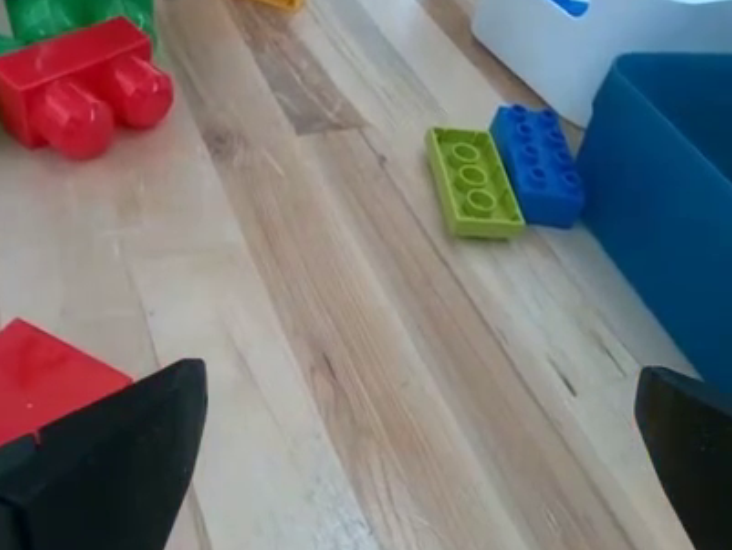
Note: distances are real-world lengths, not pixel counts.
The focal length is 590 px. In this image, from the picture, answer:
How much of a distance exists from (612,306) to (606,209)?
4.6cm

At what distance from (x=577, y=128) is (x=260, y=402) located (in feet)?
0.81

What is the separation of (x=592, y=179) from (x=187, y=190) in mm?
182

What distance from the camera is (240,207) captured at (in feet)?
0.81

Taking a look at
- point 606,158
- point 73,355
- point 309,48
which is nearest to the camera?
point 73,355

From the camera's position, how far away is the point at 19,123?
0.771 feet

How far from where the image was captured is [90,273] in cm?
21.2

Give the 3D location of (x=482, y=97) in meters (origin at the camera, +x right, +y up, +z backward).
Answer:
(0.067, 0.102, -0.342)

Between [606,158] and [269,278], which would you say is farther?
[606,158]

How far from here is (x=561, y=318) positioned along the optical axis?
0.802ft

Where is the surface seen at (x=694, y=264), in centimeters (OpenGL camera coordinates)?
(12.8, 0.4, -23.1)

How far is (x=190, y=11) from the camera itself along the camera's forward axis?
33.7cm

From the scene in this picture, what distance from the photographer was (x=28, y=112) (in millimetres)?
230

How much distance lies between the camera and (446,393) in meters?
0.21

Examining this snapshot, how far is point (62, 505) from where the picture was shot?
0.07 metres

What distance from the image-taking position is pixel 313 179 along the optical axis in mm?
268

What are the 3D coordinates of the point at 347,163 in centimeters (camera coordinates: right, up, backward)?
(-0.9, 5.2, -28.0)

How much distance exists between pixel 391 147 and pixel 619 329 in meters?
0.14

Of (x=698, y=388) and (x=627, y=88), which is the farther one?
(x=627, y=88)

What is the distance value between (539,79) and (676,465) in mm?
296

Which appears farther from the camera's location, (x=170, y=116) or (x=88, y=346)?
(x=170, y=116)

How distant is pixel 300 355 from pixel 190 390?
0.11 metres

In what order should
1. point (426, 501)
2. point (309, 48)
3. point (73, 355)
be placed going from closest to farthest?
point (73, 355), point (426, 501), point (309, 48)
